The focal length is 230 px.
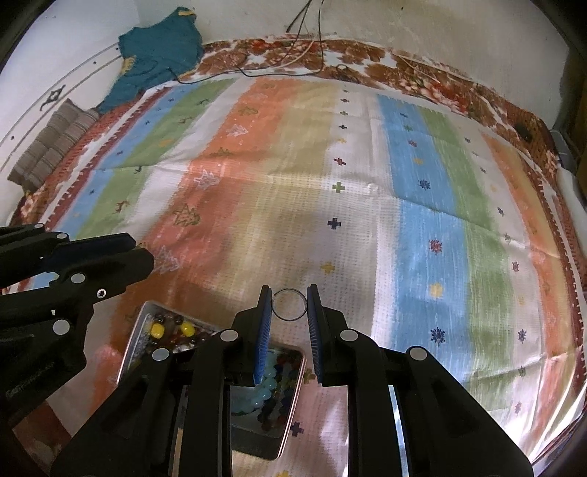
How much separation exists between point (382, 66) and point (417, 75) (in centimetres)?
12.8

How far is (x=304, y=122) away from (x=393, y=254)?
289 millimetres

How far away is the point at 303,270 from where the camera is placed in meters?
0.24

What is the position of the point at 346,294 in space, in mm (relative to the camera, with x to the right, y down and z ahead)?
(56, 57, 227)

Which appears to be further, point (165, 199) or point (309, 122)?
point (309, 122)

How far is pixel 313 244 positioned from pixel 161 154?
1.052 ft

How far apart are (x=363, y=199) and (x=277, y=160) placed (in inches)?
5.51

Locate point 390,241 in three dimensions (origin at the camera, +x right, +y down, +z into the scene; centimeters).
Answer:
(11.9, 0.2, 25.5)

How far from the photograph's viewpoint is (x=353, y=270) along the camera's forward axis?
239 millimetres

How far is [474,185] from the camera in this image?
0.32 metres

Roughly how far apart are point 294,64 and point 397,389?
0.78 m

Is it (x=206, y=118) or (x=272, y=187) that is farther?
(x=206, y=118)

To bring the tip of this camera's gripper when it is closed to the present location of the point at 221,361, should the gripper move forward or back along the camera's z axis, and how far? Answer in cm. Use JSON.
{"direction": "back", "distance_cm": 6.5}

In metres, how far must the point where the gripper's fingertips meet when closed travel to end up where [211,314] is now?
0.13

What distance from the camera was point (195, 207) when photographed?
0.933 ft

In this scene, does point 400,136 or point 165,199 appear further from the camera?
point 400,136

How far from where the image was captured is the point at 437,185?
309 mm

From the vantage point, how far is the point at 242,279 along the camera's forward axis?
23.9 centimetres

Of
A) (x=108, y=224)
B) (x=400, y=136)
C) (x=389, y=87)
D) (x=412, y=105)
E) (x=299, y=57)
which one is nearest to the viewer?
(x=108, y=224)

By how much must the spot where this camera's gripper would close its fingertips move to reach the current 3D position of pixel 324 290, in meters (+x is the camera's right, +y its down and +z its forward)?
(0.033, 0.016, 0.102)

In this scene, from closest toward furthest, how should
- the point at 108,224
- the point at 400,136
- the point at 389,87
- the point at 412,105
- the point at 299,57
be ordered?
the point at 108,224
the point at 400,136
the point at 412,105
the point at 389,87
the point at 299,57

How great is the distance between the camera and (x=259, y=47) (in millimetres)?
623

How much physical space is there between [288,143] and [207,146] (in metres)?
0.14

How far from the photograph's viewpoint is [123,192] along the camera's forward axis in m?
0.30

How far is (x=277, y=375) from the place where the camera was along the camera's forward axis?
180mm

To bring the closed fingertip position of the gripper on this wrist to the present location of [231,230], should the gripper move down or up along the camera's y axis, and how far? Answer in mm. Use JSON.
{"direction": "up", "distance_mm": 48}

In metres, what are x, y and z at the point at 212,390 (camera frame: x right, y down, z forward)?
(-0.023, 0.044, 0.052)
